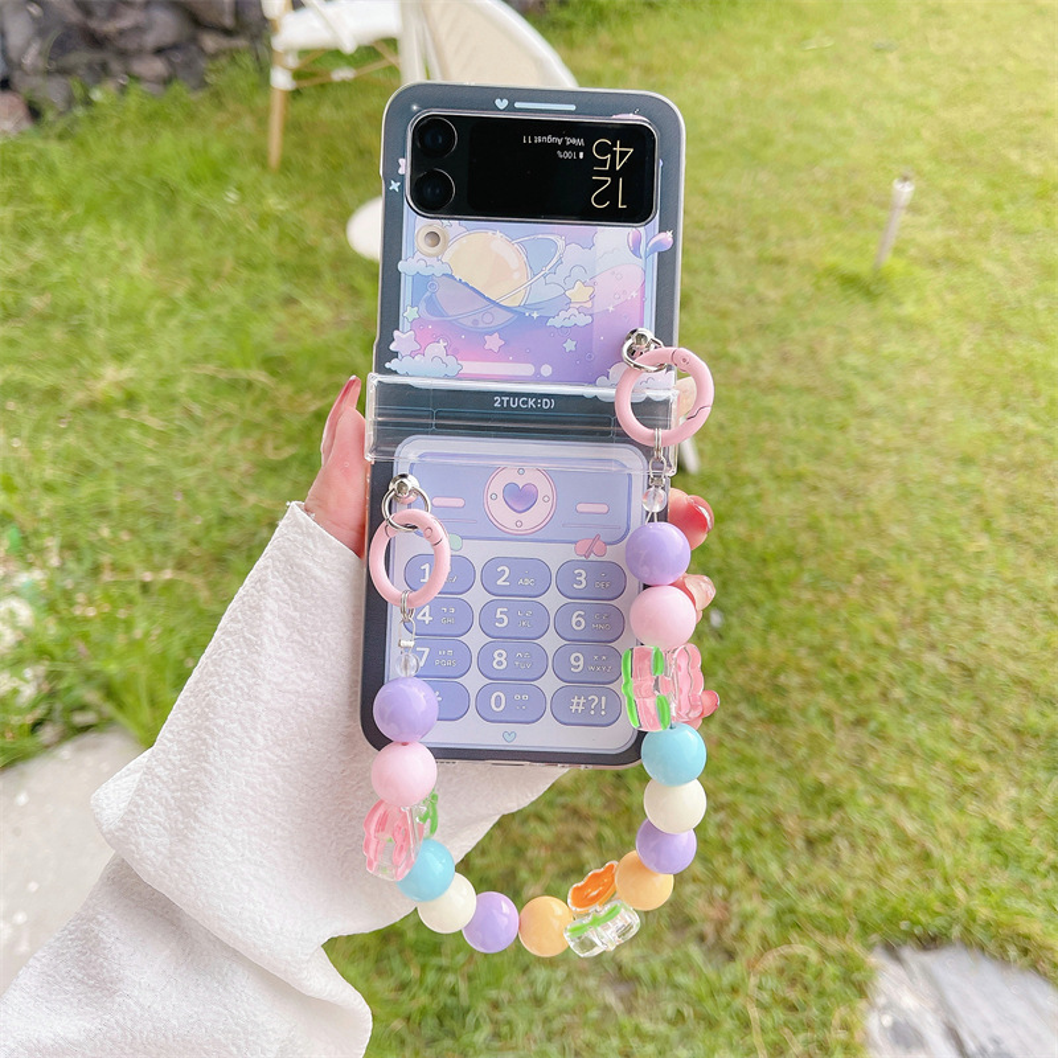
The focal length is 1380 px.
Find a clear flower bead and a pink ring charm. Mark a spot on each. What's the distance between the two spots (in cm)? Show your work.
Clear flower bead: pixel (602, 929), depth ≈ 36.6 cm
Pink ring charm: pixel (430, 537), depth ≈ 32.8 cm
Difference across the image ≈ 11.2 cm
Depth difference = 36.6 − 32.8 = 3.8 cm
Straight-line distance = √(difference across the image² + depth difference²) = √(11.2² + 3.8²) = 11.8 cm
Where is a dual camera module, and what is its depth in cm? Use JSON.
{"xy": [434, 150], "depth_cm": 34.5}
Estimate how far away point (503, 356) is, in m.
0.347
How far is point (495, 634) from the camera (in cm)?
35.4
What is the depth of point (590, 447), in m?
0.348
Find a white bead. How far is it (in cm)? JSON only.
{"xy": [675, 806], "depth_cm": 35.2}
